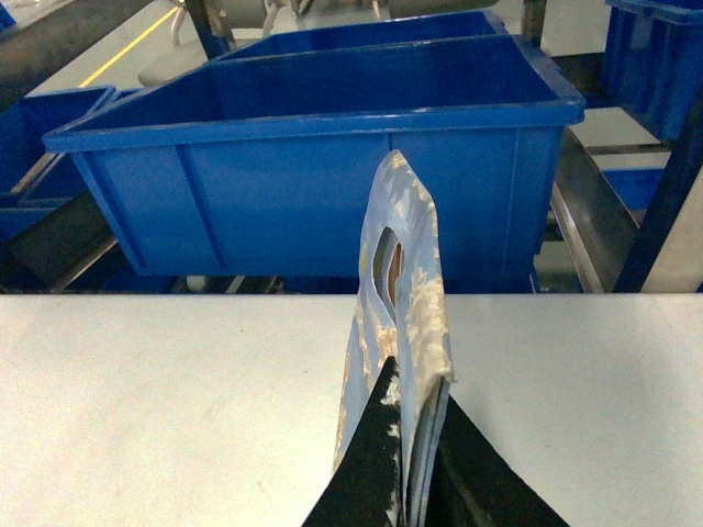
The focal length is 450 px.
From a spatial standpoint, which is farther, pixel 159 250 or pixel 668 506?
pixel 159 250

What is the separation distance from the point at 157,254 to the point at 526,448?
1.309ft

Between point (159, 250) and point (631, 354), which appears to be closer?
point (631, 354)

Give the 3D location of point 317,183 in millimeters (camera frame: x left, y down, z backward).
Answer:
(38, -79, -385)

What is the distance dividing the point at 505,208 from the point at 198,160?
0.272 meters

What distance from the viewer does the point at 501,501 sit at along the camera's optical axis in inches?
2.42

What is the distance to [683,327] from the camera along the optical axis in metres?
0.316

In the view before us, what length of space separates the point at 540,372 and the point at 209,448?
23.6 cm

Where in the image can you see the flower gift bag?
[401,264]

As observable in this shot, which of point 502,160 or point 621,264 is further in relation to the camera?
point 621,264

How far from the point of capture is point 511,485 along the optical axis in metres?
0.064

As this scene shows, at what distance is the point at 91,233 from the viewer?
24.63 inches

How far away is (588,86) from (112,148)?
34.16 inches

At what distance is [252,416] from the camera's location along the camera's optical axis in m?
0.318

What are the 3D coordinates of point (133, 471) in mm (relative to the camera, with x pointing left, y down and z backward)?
(156, 135, -302)

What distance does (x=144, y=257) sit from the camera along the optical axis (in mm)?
483

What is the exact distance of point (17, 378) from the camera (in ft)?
1.235

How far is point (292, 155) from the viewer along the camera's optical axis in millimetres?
372
